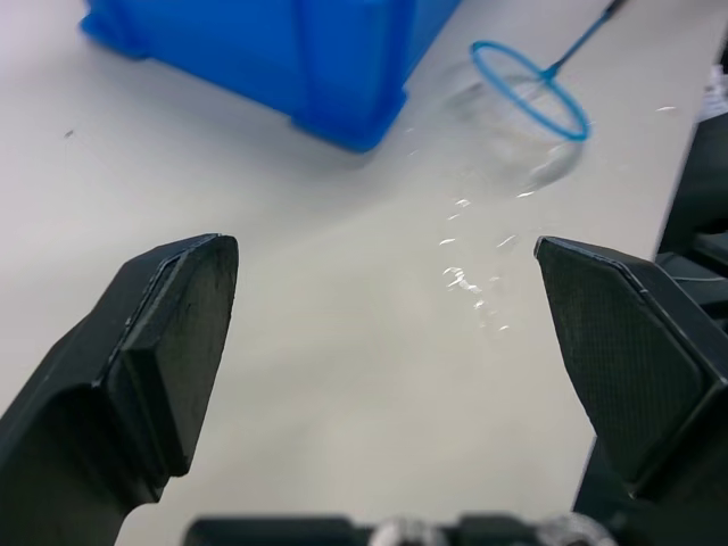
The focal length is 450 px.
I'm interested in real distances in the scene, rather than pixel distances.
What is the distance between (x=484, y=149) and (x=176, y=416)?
0.211 meters

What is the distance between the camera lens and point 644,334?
64mm

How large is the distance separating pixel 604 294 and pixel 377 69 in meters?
0.151

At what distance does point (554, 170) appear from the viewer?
23.4 cm

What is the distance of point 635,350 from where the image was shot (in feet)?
0.219

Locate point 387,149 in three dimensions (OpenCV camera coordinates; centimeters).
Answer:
(1.3, -6.4, 23.0)

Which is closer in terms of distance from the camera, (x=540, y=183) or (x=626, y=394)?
(x=626, y=394)

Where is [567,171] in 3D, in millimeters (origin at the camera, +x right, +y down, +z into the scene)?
(108, -55, 234)

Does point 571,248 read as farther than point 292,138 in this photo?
No

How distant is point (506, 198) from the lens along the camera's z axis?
0.221 m

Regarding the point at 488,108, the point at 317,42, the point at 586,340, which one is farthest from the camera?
the point at 488,108

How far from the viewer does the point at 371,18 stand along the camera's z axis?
0.169 metres

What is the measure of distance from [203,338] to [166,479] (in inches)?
0.88

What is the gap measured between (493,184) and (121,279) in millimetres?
193

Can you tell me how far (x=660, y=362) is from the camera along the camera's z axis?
0.062 m

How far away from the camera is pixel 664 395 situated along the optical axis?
0.061m

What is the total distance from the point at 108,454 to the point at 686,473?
7.8 centimetres

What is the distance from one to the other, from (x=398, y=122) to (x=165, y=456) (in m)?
0.211

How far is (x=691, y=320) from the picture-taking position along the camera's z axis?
2.45 inches

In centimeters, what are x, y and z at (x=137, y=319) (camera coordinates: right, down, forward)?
(-3.1, 0.6, 6.1)

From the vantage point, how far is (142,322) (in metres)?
0.060

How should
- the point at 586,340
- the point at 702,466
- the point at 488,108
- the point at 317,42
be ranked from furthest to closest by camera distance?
the point at 488,108 → the point at 317,42 → the point at 586,340 → the point at 702,466

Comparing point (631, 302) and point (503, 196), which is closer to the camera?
point (631, 302)
